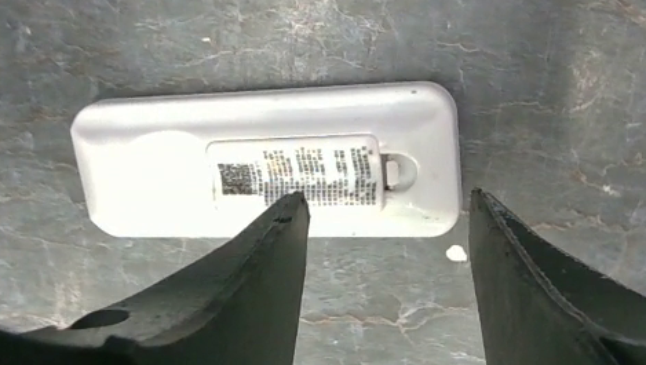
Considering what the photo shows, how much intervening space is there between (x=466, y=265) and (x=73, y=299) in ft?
0.532

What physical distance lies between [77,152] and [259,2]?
8.3cm

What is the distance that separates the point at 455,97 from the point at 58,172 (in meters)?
0.155

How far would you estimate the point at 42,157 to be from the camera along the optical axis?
24.2 cm

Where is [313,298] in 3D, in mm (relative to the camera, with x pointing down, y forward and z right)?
(43, 228, -3)

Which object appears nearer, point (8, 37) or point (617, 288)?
point (617, 288)

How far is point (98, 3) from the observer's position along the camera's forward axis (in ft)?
0.697

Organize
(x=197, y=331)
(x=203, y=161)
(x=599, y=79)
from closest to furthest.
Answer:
(x=197, y=331) → (x=599, y=79) → (x=203, y=161)

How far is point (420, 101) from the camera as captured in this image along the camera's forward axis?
17.5 cm

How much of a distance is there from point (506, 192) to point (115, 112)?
134 millimetres

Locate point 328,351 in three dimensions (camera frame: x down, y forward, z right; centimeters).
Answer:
(6.4, 23.4, 0.3)

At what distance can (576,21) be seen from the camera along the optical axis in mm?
168

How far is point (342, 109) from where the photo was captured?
18.0 centimetres

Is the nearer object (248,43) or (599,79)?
(599,79)

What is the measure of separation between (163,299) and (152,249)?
16.1cm

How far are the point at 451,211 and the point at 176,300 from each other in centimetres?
11.4

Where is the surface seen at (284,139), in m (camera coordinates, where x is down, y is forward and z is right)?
(-0.013, 0.184, -0.011)

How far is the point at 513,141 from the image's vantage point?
186mm

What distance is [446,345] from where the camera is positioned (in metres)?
0.218

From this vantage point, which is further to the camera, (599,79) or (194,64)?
(194,64)

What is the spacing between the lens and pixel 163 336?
67mm

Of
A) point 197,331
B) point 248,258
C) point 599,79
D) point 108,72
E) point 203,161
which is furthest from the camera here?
point 108,72

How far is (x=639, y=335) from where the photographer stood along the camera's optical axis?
61mm
